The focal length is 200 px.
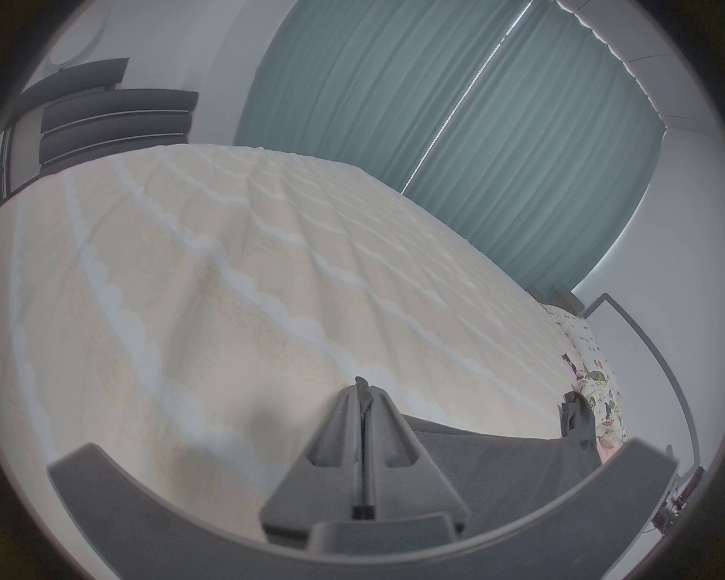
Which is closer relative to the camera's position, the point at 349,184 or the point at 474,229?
the point at 349,184

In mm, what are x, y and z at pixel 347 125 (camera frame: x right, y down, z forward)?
(-101, -1240, 1214)

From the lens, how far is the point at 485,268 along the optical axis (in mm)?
645

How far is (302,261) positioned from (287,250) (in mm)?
18

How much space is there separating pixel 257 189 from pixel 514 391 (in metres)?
0.428

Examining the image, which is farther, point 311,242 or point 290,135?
point 290,135

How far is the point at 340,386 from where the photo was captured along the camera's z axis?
106mm

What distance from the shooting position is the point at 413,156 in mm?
1203

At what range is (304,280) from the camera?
152 millimetres

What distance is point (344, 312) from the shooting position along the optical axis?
0.490 feet

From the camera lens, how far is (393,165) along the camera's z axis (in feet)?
4.186

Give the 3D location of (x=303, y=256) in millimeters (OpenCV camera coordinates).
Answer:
(-53, -30, 172)

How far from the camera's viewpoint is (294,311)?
5.03 inches

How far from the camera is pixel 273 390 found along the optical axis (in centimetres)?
8.7

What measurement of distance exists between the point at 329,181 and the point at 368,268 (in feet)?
1.142

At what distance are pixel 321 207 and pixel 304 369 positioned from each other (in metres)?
0.254

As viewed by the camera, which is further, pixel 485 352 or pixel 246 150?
pixel 246 150

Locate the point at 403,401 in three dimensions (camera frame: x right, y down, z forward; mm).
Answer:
(28, 74, 118)

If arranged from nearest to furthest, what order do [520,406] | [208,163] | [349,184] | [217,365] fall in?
[217,365]
[520,406]
[208,163]
[349,184]

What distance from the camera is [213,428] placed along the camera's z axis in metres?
0.061

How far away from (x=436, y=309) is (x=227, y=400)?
8.67 inches

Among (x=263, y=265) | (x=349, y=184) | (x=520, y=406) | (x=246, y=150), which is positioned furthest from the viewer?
(x=349, y=184)

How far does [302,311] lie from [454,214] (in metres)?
1.489
